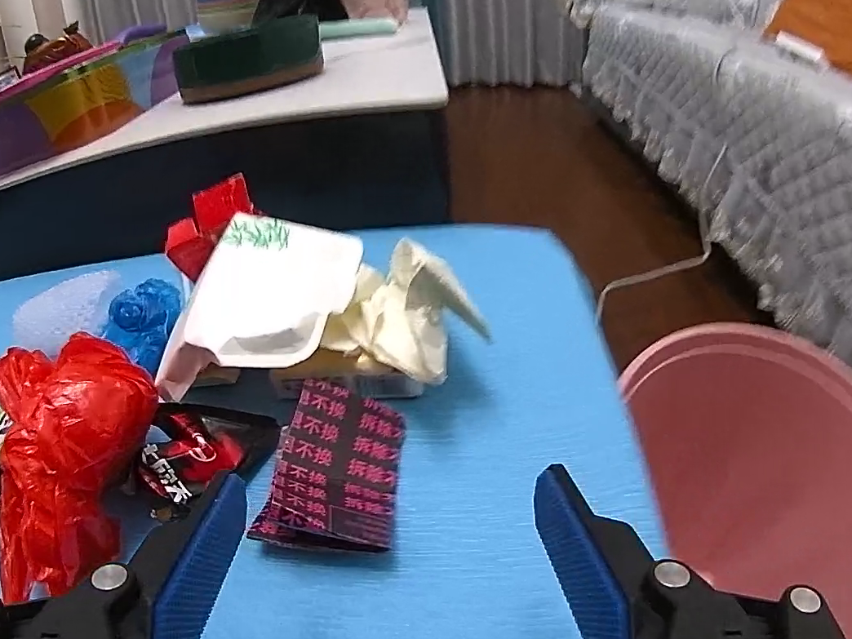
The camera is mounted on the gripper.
Find the whole pink basin and give the pixel.

[788, 471]

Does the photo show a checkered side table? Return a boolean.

false

